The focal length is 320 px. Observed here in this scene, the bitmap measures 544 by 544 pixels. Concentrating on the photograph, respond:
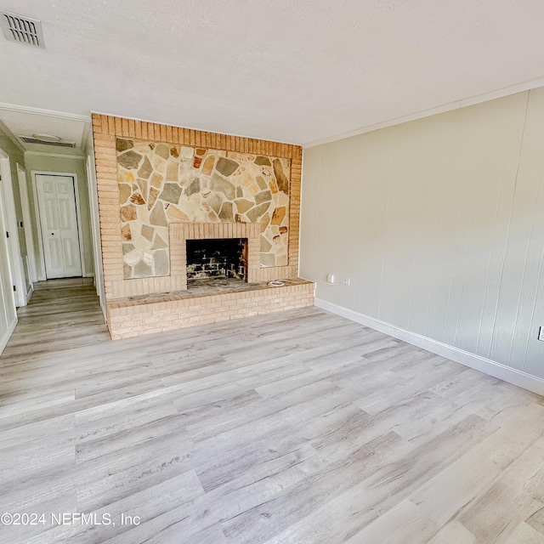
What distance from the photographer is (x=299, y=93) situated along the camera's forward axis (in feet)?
8.63

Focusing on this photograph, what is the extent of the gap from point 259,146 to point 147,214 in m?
1.74

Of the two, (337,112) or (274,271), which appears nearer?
(337,112)

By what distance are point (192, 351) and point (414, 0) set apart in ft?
9.76

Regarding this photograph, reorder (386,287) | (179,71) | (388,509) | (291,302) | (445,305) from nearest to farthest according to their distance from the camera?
(388,509), (179,71), (445,305), (386,287), (291,302)

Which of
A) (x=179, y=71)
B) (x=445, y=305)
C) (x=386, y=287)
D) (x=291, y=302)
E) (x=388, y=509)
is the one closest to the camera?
(x=388, y=509)

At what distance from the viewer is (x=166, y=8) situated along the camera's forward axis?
1.56 metres

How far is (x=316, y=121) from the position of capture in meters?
3.43

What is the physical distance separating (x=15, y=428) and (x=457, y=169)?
12.7 ft

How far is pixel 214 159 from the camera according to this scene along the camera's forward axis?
4.10m

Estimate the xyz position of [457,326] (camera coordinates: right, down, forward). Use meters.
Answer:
(1.72, 0.51, 3.00)

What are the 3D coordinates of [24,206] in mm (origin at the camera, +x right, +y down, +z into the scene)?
(-4079, -1070, 5328)

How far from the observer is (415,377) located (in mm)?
2721

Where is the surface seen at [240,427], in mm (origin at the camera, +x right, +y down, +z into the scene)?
(-198, 995, 2064)

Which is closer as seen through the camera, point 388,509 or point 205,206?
point 388,509

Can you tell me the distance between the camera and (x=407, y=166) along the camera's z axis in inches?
131

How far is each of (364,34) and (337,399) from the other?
232cm

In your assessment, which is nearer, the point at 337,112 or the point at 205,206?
the point at 337,112

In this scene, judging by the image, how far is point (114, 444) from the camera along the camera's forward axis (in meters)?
1.90

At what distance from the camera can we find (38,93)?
274 cm

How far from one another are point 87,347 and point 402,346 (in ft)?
10.4

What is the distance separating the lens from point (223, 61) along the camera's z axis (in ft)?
6.90

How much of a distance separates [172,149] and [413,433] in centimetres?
367
